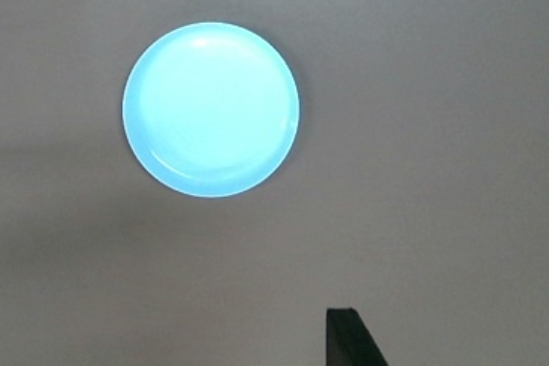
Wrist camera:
Q: the pale blue plate how wide
(Unit: centimeters)
A: 18.6
Q: How far into the scene is the pale blue plate, counting from the camera? (Unit: centimeters)
A: 62.4
